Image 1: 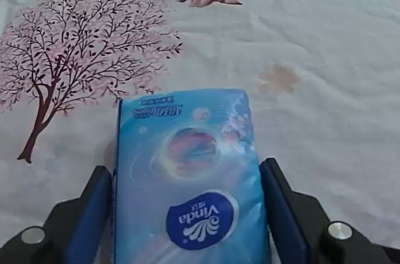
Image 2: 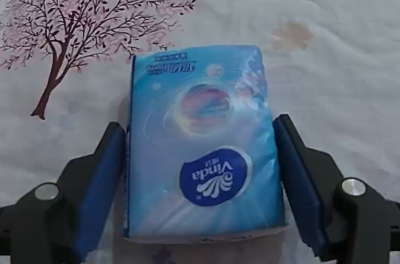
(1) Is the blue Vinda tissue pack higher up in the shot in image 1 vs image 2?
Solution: No.
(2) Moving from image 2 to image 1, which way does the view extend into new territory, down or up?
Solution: Up.
